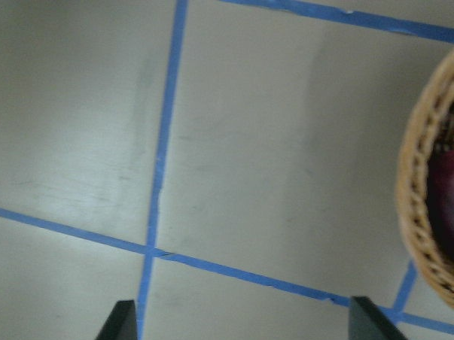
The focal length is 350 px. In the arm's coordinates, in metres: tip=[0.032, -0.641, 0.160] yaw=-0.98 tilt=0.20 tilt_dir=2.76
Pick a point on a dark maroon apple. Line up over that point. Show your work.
Dark maroon apple: pixel (441, 163)
Spot straight below the gripper: (257, 208)
Gap right in the picture ≈ 0.122 m
Gap up in the picture ≈ 0.052 m
Picture right, in the arm's axes = (cos(yaw), sin(yaw)) = (cos(-0.98), sin(-0.98)) = (0.557, -0.830)
Picture up, in the arm's axes = (-sin(yaw), cos(yaw)) = (0.830, 0.557)
Move = gap right * picture right + gap up * picture up = 0.122 * (0.557, -0.830) + 0.052 * (0.830, 0.557) = (0.111, -0.072) m
New position = tip + move = (0.032, -0.641) + (0.111, -0.072) = (0.143, -0.713) m
Distance to move = sqrt(0.111^2 + (-0.072)^2) = 0.132 m
Already lined up (within 0.02 m)? 0.132 >= 0.02, so no
